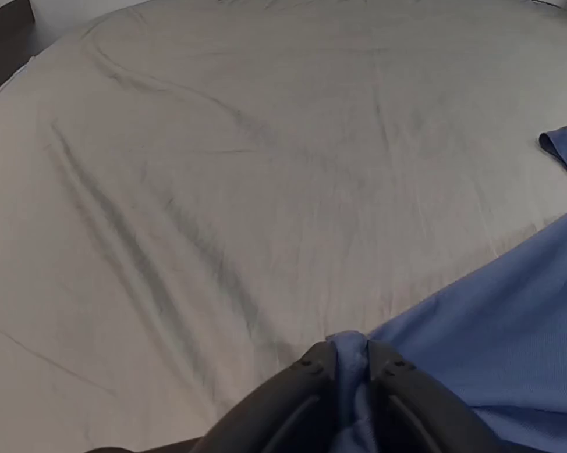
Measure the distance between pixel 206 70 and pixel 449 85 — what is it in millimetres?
324

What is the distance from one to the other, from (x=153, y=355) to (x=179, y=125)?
0.239m

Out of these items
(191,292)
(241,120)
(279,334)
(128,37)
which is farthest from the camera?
(128,37)

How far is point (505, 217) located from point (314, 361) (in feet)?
0.612

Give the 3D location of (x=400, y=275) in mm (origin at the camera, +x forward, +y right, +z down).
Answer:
(187, 69, 30)

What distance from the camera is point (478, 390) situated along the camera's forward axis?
0.118 meters

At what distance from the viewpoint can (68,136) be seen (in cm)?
36.8

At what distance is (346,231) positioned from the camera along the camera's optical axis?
21.4 centimetres

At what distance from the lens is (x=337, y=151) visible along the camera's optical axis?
270 millimetres

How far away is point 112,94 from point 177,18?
42.3cm

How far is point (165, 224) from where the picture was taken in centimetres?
24.2

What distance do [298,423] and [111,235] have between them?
0.728 feet

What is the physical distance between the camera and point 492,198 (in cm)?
21.4

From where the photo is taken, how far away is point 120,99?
0.409 meters

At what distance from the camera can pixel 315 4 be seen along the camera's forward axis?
2.108ft

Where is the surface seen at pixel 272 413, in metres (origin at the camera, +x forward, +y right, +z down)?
(0.073, -0.004, 0.046)

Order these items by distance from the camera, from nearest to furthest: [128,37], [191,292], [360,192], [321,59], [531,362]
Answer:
[531,362], [191,292], [360,192], [321,59], [128,37]

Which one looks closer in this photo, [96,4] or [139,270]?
[139,270]

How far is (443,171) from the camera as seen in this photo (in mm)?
239

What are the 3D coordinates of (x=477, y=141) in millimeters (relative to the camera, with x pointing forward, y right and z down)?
(259, 176, -79)

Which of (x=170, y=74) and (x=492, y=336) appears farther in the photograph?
(x=170, y=74)

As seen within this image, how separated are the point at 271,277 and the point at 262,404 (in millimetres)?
124

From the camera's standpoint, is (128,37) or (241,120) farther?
(128,37)
